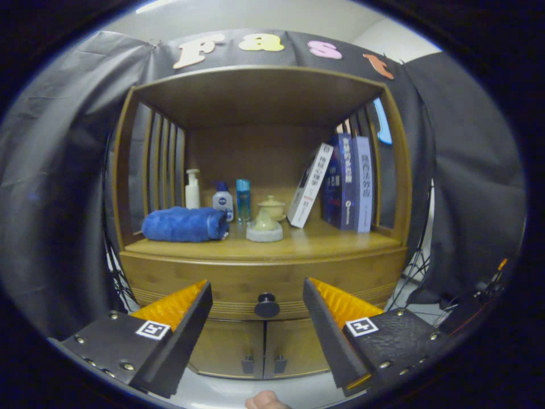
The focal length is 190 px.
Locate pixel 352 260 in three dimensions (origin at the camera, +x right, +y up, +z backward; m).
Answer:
(0.131, -0.101, -0.267)

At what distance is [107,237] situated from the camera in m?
0.554

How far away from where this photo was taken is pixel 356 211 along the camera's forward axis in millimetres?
404

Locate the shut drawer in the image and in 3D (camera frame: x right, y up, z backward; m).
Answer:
(263,281), at (-0.012, -0.134, -0.260)

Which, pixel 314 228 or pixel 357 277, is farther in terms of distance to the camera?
pixel 314 228

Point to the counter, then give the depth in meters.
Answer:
(334, 241), 0.339 meters

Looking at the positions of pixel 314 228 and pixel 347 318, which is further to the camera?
pixel 314 228

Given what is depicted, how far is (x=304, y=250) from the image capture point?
0.298m

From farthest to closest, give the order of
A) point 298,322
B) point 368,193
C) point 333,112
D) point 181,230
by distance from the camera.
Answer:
point 333,112, point 368,193, point 181,230, point 298,322

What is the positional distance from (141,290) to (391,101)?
0.675 meters

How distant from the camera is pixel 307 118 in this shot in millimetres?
524

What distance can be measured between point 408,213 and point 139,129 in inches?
38.17

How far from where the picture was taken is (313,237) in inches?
14.67

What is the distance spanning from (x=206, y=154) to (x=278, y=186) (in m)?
0.277

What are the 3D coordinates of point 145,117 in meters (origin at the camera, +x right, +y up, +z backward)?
(-0.542, 0.452, -0.584)

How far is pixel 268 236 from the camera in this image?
0.348m

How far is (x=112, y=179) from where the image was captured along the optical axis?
242mm

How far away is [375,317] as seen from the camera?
2.67 inches

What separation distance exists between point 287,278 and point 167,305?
20.4 centimetres
